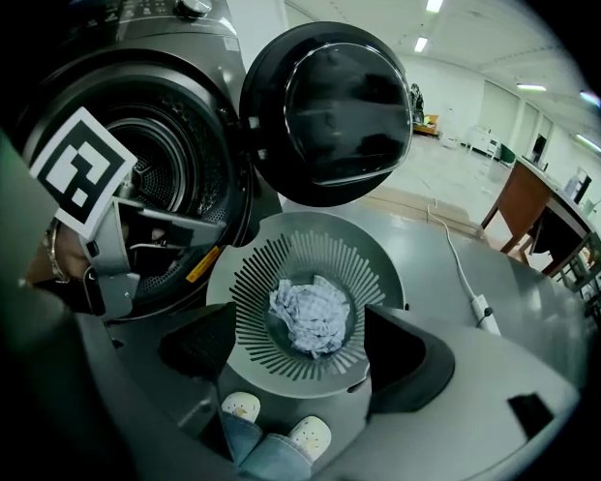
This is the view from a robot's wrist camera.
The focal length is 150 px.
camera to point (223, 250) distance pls 0.291 meters
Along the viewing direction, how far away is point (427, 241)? 0.547 meters
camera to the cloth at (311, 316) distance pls 0.378 meters
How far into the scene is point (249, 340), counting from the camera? 0.278 meters
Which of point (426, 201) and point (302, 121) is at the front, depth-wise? point (302, 121)
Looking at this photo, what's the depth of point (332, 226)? 0.333 meters
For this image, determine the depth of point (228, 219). 0.331 meters
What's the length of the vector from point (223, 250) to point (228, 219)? 0.083 meters
